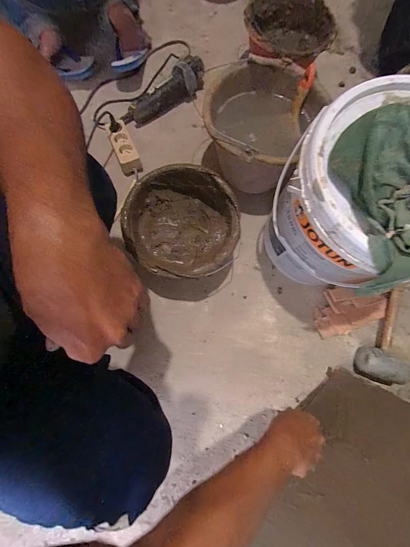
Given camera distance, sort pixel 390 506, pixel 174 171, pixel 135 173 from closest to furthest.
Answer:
pixel 390 506, pixel 174 171, pixel 135 173

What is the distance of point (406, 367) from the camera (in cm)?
57.9

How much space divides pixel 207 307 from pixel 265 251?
0.22 m

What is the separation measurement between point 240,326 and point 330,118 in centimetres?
47.4

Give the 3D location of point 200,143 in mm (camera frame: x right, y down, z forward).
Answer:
(-15, -421, 788)

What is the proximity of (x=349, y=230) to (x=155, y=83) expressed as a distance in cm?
74.7

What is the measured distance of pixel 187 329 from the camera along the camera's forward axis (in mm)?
638

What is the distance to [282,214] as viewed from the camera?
49.1cm

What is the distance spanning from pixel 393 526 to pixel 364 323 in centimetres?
38.8

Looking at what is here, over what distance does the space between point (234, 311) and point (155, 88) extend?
0.71 m

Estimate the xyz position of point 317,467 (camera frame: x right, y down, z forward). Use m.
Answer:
(0.207, 0.355, 0.448)

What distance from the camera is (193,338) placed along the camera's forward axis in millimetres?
634

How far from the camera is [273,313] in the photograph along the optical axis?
2.142ft

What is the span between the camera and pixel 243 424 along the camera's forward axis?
597 millimetres

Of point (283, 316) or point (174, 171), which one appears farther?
point (283, 316)

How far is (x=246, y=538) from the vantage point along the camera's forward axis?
282 millimetres

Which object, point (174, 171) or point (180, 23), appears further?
point (180, 23)

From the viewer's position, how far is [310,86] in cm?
56.4

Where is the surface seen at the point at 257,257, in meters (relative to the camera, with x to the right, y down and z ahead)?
(0.145, -0.045, 0.678)

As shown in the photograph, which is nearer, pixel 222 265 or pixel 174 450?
pixel 222 265

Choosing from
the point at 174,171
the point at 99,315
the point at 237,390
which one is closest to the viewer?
the point at 99,315

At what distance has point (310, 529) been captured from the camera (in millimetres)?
386

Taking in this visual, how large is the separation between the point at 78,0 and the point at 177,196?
646mm
